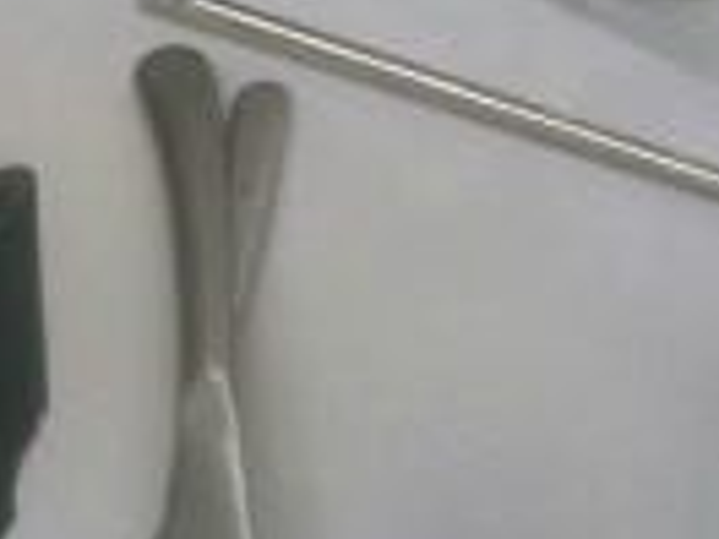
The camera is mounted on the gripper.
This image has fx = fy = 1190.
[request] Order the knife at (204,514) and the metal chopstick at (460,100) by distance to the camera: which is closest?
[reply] The knife
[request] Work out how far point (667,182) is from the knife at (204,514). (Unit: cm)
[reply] 12.0 centimetres
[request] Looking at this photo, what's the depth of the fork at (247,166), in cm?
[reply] 25.8 centimetres
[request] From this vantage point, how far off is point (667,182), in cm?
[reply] 24.9 centimetres
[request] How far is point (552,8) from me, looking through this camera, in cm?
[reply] 28.7 centimetres
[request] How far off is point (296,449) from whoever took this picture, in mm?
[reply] 216 millimetres
